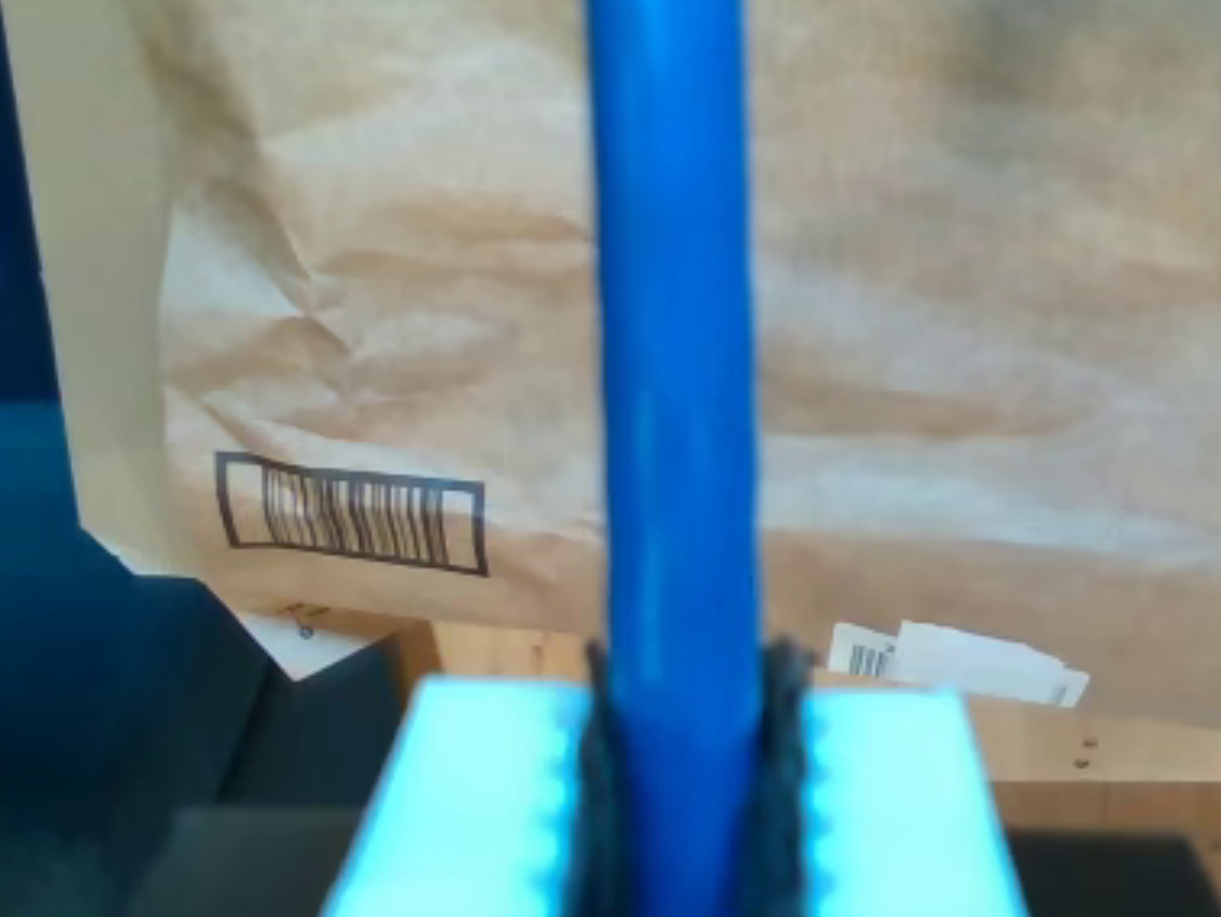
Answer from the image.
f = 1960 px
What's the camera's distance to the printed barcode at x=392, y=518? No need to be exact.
56 centimetres, roughly.
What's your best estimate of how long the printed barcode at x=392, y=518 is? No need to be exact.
Looks like 7 centimetres.
